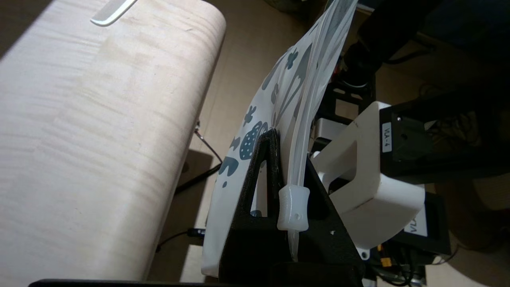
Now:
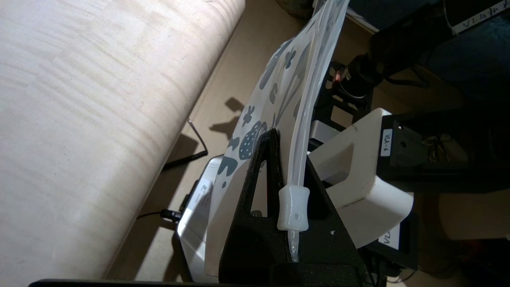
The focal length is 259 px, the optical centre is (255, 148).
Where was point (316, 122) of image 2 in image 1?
[321, 120]
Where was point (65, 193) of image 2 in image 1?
[82, 245]
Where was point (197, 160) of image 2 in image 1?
[214, 173]
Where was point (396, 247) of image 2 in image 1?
[424, 234]
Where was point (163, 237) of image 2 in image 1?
[195, 254]
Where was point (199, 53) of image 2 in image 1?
[187, 83]
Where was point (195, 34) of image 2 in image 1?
[180, 66]
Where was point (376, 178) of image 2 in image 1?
[381, 176]
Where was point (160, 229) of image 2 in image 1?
[190, 246]
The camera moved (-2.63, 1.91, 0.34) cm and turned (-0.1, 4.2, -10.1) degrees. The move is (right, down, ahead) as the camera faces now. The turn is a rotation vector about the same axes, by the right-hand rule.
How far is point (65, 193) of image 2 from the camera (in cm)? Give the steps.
Match in image 1: (82, 245)
Lens distortion: small
With the camera's turn undone = (82, 245) rotated by (0.1, -4.2, 10.1) degrees = (38, 215)
Shift in x = 38 − 65 = -27 px
Pixels from centre = 38 − 255 = -217 px
Depth = (focal length × move right − pixels from centre × move ahead) ÷ shift = (259 × (-2.63) − (-217) × 0.34) ÷ (-27) = (-681.17 − (-73.78)) ÷ (-27) = -607.39 ÷ (-27) = 22.5 cm
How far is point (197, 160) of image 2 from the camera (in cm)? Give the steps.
Match in image 1: (214, 173)
Lens distortion: small
With the camera's turn undone = (214, 173) rotated by (0.1, -4.2, 10.1) degrees = (191, 164)
Shift in x = 191 − 197 = -6 px, too small to triangulate
Estimated depth ≈ 109.3 cm
